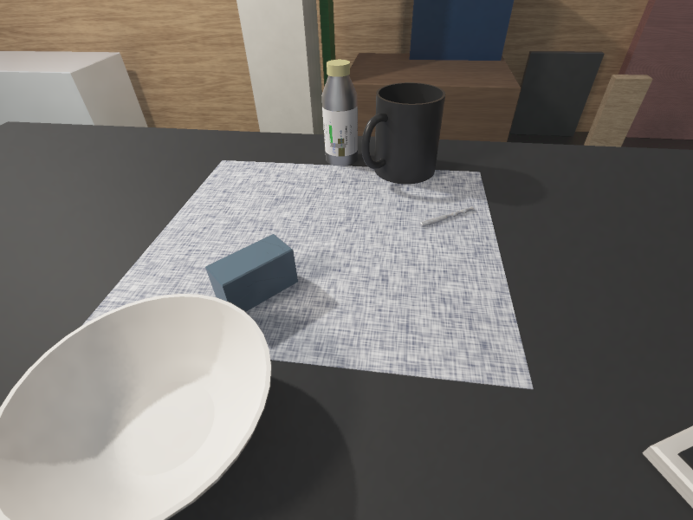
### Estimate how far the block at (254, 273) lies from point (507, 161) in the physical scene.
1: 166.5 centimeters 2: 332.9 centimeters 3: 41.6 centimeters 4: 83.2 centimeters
3

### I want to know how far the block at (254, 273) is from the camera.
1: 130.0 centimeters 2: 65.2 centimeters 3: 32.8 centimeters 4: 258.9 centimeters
3

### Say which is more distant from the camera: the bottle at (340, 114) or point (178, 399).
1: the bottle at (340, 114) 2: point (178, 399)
1

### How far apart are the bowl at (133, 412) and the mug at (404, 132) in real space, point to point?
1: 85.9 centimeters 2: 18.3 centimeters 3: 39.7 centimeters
3

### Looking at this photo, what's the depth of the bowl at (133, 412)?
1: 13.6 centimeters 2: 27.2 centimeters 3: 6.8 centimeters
2

